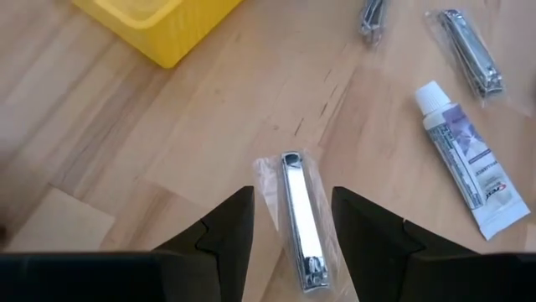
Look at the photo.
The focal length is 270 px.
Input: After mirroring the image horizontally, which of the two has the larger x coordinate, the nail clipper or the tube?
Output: the nail clipper
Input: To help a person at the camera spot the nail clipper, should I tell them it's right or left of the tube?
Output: left
